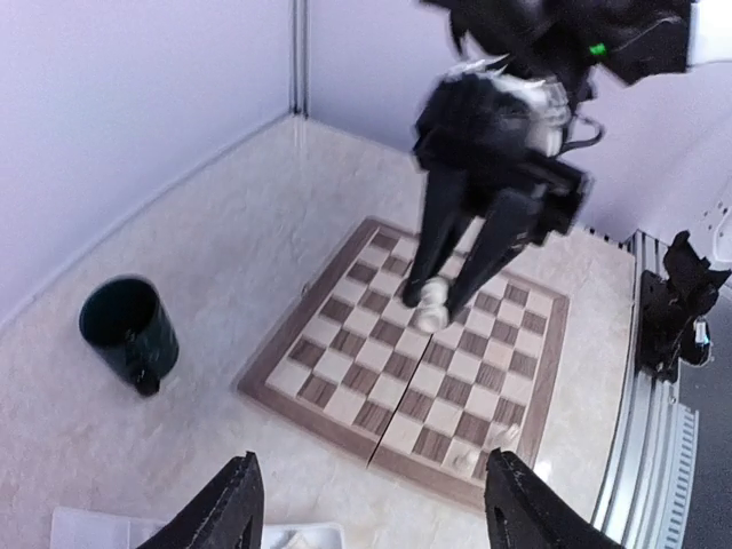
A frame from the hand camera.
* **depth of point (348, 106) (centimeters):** 79.0
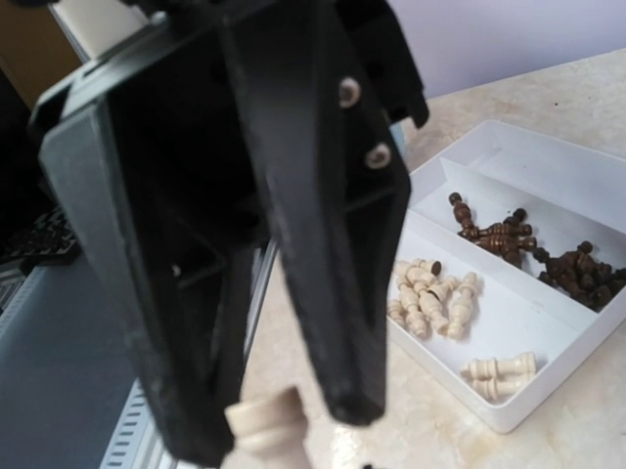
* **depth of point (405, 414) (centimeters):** 35.5
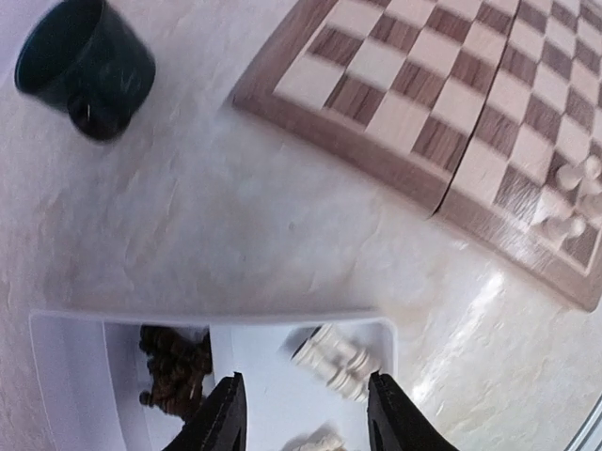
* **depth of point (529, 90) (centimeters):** 17.9
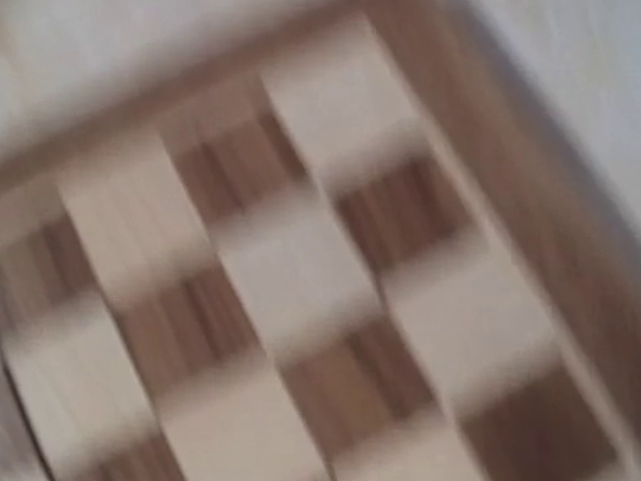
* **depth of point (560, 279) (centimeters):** 20.1
